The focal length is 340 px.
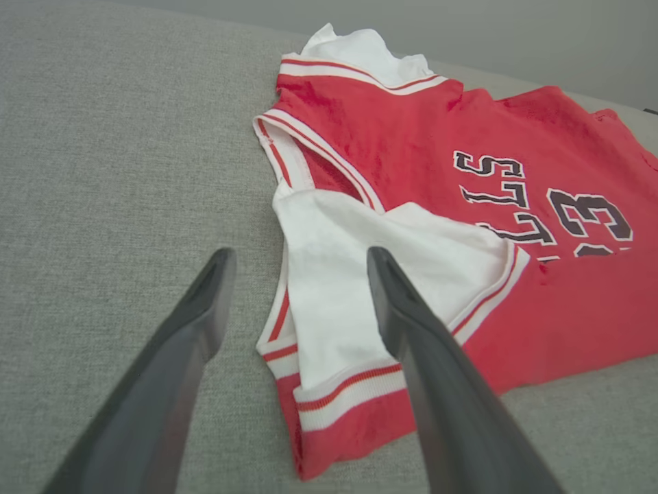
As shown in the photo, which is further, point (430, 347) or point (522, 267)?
point (522, 267)

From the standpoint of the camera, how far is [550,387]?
198 millimetres

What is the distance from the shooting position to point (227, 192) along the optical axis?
193 mm

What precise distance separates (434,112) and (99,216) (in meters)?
0.26

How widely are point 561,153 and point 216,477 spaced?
0.36 meters

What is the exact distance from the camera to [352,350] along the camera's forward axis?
156mm

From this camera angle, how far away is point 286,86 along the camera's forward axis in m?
0.26

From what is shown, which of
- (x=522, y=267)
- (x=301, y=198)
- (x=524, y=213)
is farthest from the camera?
(x=524, y=213)

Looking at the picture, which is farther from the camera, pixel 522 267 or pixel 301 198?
pixel 522 267

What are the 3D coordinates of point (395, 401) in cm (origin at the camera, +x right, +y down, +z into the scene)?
(3.0, 6.9, 15.7)

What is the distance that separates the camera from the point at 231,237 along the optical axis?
7.06 inches

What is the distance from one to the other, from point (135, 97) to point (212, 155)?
7.6 cm

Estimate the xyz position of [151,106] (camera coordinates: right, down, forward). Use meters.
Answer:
(-0.121, -0.096, 0.212)

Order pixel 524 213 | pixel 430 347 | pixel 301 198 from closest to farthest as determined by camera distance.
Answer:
pixel 430 347 < pixel 301 198 < pixel 524 213

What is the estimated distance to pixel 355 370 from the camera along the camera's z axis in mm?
152

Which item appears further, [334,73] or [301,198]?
[334,73]

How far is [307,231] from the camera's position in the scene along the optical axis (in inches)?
6.83

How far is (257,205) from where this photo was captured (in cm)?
19.5

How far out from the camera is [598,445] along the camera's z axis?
0.631 ft

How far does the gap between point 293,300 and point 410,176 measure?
0.434ft

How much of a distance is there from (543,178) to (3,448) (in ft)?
1.22

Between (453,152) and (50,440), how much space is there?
0.966 ft

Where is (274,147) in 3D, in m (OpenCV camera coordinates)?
(-0.037, -0.067, 0.221)
